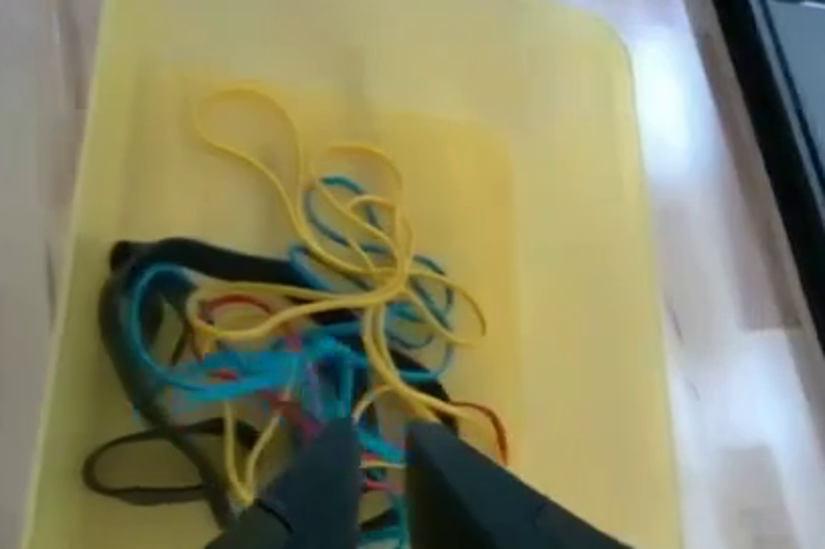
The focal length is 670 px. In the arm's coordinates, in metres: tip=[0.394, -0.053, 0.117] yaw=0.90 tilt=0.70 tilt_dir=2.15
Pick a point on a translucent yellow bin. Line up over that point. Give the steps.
Translucent yellow bin: pixel (463, 73)
Going straight down, the gripper lands at: (262, 500)
Error right in the image ~ 0.086 m
Error up in the image ~ 0.194 m
Image right, in the arm's axes = (cos(yaw), sin(yaw)) = (cos(0.90), sin(0.90)) = (0.622, 0.783)
Image up, in the arm's axes = (-sin(yaw), cos(yaw)) = (-0.783, 0.622)
Move = error right * image right + error up * image up = 0.086 * (0.622, 0.783) + 0.194 * (-0.783, 0.622) = (-0.098, 0.188) m
Target = tip + move = (0.394, -0.053) + (-0.098, 0.188) = (0.296, 0.135) m
Distance to move = sqrt((-0.098)**2 + 0.188**2) = 0.212 m
Lined up before the move (within 0.02 m)? 0.212 >= 0.02, so no
